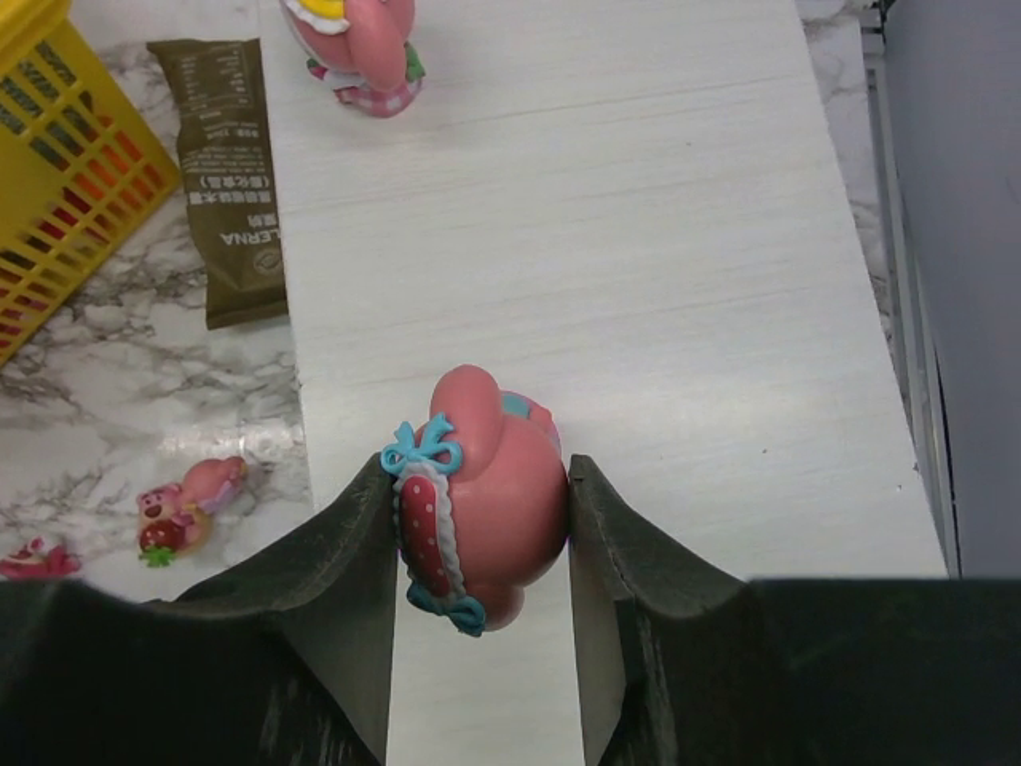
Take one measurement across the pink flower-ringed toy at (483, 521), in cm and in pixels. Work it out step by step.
Physical span ≈ 5.6 cm
Opposite edges: (454, 369), (504, 626)
Span in the image = √((504 − 454)² + (626 − 369)²) = 262 px
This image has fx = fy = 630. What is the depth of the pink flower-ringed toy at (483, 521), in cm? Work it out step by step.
Depth = focal length × physical span / span in the image = 630 × 5.6 / 262 = 13.5 cm
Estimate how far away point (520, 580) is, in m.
0.13
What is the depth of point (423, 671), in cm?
19.4
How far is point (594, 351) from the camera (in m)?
0.21
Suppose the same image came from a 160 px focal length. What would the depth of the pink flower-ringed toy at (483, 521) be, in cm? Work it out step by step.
Depth = focal length × physical span / span in the image = 160 × 5.6 / 262 = 3.4 cm
